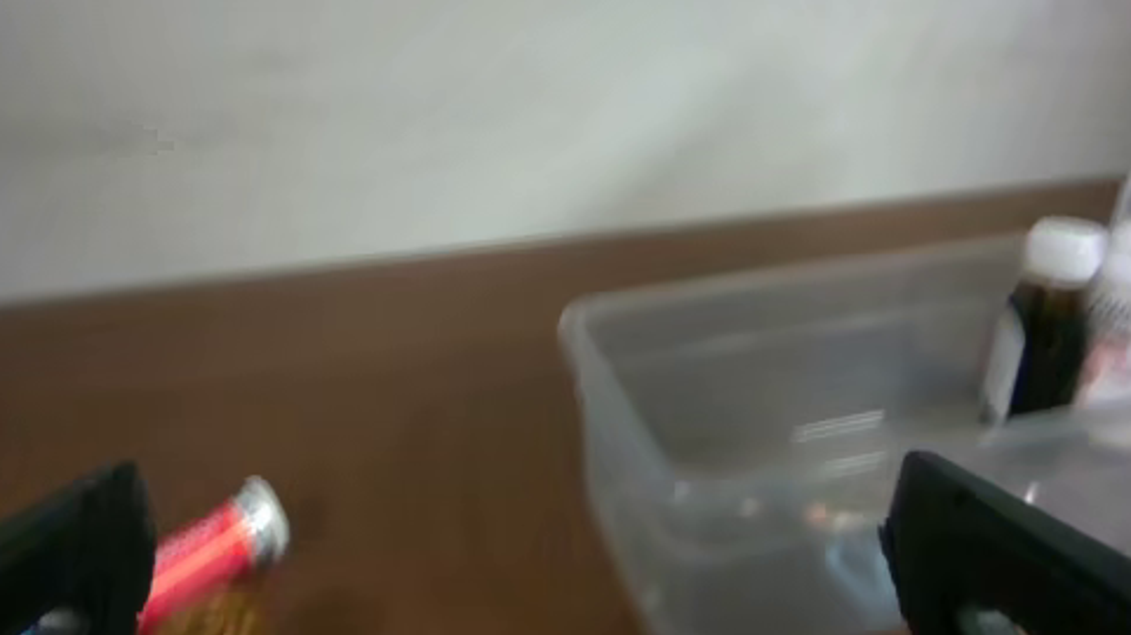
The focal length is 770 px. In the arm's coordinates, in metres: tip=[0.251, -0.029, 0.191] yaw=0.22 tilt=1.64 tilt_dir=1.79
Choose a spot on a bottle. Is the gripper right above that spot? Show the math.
Bottle: at (1038, 351)
Spot straight below the gripper: below the image
Error right in the image ≈ 0.248 m
Error up in the image ≈ 0.245 m
Image right, in the arm's axes = (cos(yaw), sin(yaw)) = (cos(0.22), sin(0.22)) = (0.976, 0.218)
Image up, in the arm's axes = (-sin(yaw), cos(yaw)) = (-0.218, 0.976)
Move = error right × image right + error up × image up = 0.248 × (0.976, 0.218) + 0.245 × (-0.218, 0.976) = (0.189, 0.293) m
Target = tip + move = (0.251, -0.029) + (0.189, 0.293) = (0.440, 0.264) m
Distance to move = √(0.189² + 0.293²) = 0.349 m
Lined up (within 0.02 m)? 0.349 ≥ 0.02, so no
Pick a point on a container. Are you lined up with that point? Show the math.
Container: at (767, 379)
Spot straight below the gripper: below the image
Error right in the image ≈ 0.119 m
Error up in the image ≈ 0.251 m
Image right, in the arm's axes = (cos(yaw), sin(yaw)) = (cos(0.22), sin(0.22)) = (0.976, 0.218)
Image up, in the arm's axes = (-sin(yaw), cos(yaw)) = (-0.218, 0.976)
Move = error right × image right + error up × image up = 0.119 × (0.976, 0.218) + 0.251 × (-0.218, 0.976) = (0.061, 0.271) m
Target = tip + move = (0.251, -0.029) + (0.061, 0.271) = (0.312, 0.242) m
Distance to move = √(0.061² + 0.271²) = 0.278 m
Lined up (within 0.02 m)? 0.278 ≥ 0.02, so no
